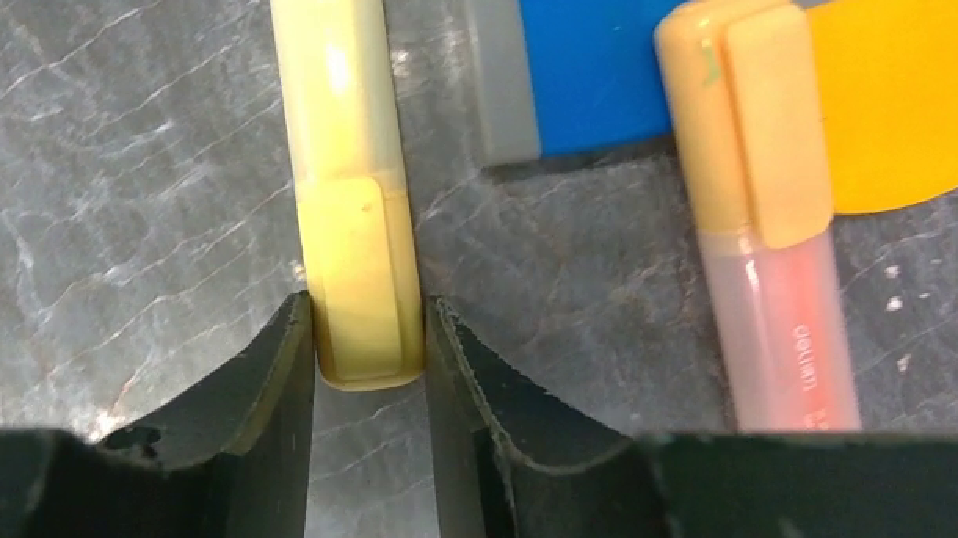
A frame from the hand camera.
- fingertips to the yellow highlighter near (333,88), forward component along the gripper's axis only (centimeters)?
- 2.8 cm more.
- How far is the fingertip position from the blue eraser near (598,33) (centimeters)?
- 7.2 cm.
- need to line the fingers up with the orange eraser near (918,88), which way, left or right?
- Easy: right.
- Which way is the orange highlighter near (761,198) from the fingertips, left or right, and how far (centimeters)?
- 6.8 cm to the right, approximately.
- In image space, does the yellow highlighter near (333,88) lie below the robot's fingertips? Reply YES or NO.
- NO.
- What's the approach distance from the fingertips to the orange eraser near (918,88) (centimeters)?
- 1.8 cm.
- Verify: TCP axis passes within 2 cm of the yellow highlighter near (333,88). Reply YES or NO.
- NO.
